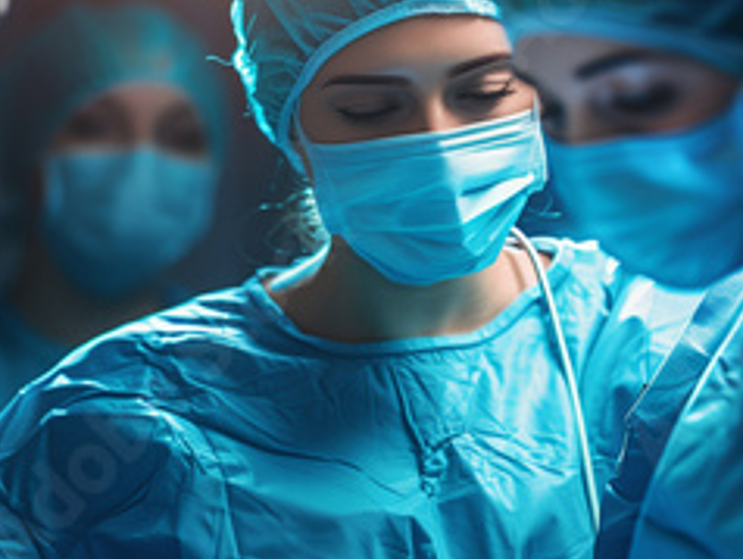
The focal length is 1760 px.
Query: Give the 3D distance separating the blue surgical cap at <98, 70> and the mask tie strap at <569, 382>. Round it. Write numbers in words.
Result: sixty-three centimetres
Query: In terms of distance to the camera, which is greater: the mask tie strap at <569, 382> or the spot at pixel <579, 157>?
Result: the mask tie strap at <569, 382>
Query: What's the camera's distance to the blue surgical cap at <98, 70>? Round it. Write numbers in words.
Result: one hundred eighty-three centimetres
Query: How far away does the spot at pixel <51, 460> sit from the point where this was shot? Round it. Write numbers in words.
Result: one hundred forty-one centimetres
